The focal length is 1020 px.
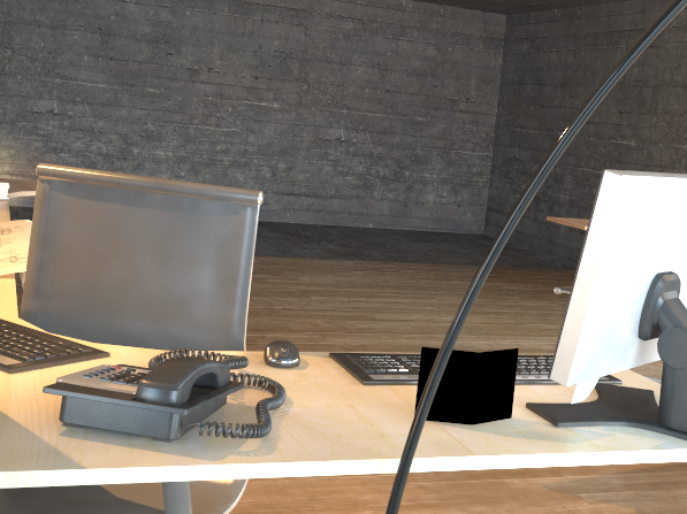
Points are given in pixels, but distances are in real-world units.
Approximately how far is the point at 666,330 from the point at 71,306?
1060mm

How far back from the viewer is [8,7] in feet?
32.5

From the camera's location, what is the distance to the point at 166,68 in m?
10.5

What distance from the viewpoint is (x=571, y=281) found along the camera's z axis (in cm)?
829

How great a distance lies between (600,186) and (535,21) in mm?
9972

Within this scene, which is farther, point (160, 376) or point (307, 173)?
point (307, 173)

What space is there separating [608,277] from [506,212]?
33.0 feet

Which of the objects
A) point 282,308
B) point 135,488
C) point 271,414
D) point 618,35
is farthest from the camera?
point 618,35

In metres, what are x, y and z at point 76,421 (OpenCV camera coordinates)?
(-0.33, 0.20, 1.35)

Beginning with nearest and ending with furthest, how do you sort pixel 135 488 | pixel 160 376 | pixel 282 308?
pixel 160 376
pixel 135 488
pixel 282 308

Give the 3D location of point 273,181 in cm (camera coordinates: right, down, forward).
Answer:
(-75, -82, 1103)

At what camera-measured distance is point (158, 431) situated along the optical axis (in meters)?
1.33

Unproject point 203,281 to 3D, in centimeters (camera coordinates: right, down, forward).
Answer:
(-25, 4, 186)

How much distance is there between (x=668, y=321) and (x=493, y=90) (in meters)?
10.4

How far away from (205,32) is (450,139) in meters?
3.05

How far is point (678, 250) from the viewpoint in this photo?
1599 millimetres

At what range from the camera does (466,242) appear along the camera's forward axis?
11.0 metres

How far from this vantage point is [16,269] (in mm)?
2310

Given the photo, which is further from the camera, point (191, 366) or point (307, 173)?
point (307, 173)

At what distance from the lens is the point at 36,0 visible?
9972 mm

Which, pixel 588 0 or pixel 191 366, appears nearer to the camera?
pixel 191 366

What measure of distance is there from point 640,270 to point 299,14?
9699 millimetres

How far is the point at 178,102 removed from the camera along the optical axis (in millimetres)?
10573
